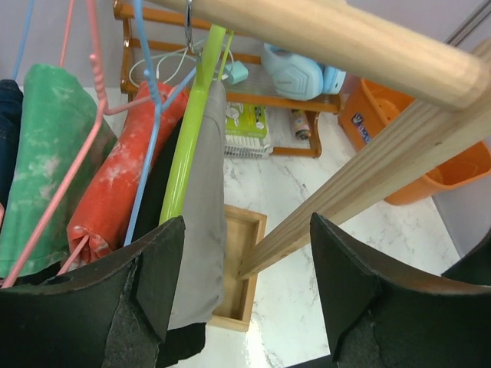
Q1. In comparison with the black garment at (185, 343), is the red garment at (103, 212) positioned left or right in the photo?
A1. left

Q2. Is the black garment at (185, 343) positioned nearer to the camera than the red garment at (103, 212), or farther away from it? Answer with closer or farther.
A2. farther

